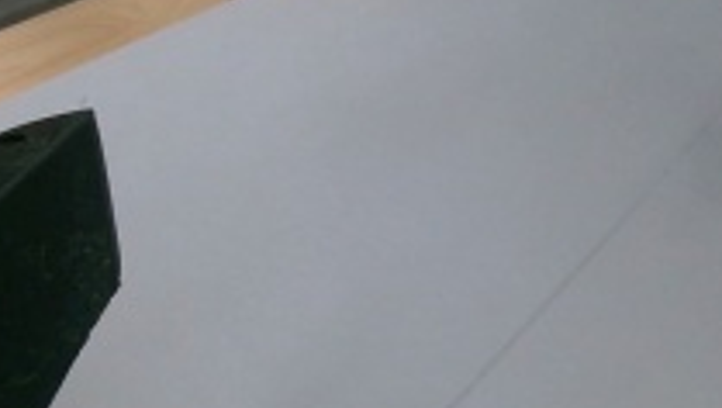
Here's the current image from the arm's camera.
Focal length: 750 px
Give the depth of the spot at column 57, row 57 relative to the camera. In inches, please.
19.4 in
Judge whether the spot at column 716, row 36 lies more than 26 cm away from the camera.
yes
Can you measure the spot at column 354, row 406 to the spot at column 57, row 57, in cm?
33.0 cm
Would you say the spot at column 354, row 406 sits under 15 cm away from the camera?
no
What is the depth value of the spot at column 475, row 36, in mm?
502 mm
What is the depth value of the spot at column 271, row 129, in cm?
41.3 cm
